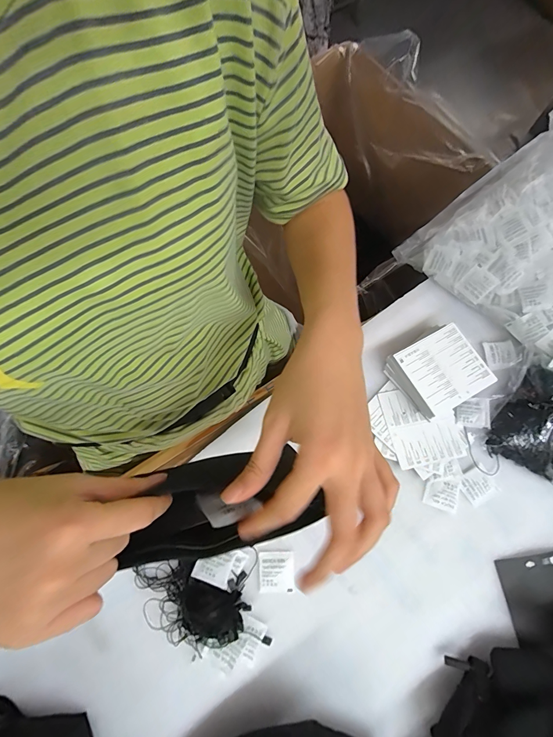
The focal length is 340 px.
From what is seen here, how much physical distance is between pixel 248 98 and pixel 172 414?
274mm

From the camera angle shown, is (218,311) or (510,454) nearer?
(218,311)

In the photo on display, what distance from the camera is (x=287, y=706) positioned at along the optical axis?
0.351 meters

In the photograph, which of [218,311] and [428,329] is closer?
[218,311]

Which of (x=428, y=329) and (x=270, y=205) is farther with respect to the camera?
(x=428, y=329)

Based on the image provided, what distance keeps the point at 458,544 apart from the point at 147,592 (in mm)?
367

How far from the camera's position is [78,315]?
219 mm

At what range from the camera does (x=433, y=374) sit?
0.426 metres

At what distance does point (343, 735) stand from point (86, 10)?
0.577m

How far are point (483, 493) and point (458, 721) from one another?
0.735 feet

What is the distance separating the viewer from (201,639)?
35.7 centimetres

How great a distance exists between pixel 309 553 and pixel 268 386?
20.7 centimetres

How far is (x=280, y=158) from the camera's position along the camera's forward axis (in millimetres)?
261

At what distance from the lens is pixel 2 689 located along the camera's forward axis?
0.347m

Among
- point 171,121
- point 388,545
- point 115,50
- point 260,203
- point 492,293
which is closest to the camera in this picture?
point 115,50

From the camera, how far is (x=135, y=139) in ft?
0.577

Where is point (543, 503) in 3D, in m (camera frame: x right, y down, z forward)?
(0.332, 0.168, 0.416)

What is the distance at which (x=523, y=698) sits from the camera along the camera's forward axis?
0.340 meters

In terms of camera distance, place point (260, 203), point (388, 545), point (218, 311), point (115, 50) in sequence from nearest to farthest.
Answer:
point (115, 50)
point (218, 311)
point (260, 203)
point (388, 545)

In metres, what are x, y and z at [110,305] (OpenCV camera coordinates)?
(-0.112, -0.043, 0.226)

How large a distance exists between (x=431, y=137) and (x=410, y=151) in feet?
0.190

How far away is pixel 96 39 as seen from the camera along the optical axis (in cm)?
15.0

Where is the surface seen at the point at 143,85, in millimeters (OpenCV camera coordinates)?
(-66, -141, 167)
